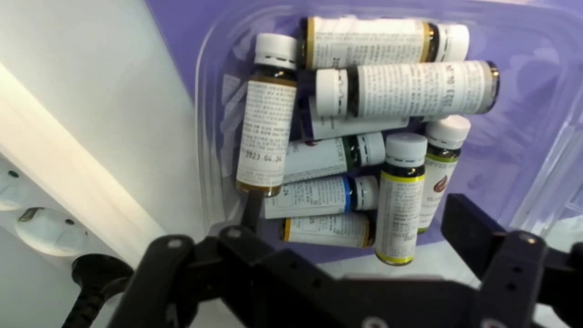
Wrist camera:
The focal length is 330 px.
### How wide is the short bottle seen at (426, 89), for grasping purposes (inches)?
0.9 inches

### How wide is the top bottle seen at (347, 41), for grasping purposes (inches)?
0.8 inches

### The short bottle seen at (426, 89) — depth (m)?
0.141 metres

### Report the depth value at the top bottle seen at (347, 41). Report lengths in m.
0.147 metres

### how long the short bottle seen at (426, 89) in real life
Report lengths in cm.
7.6 centimetres

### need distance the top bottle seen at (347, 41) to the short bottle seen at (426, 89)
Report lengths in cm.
4.0 centimetres

